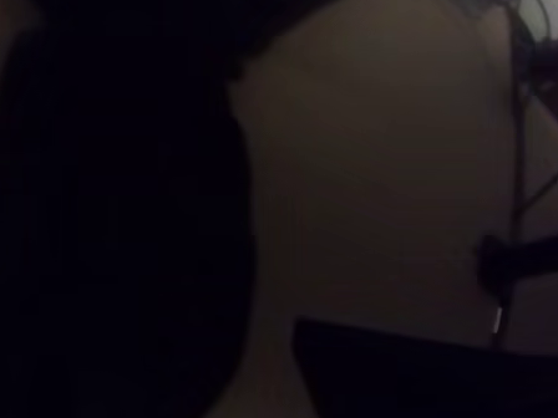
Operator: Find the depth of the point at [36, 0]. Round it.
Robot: 24 centimeters
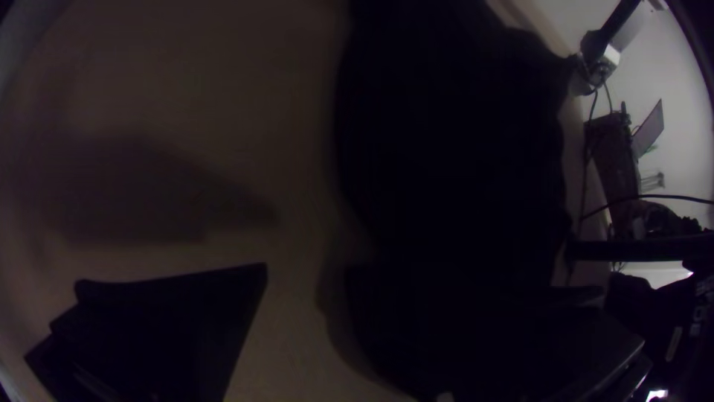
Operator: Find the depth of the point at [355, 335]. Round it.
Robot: 16 centimeters
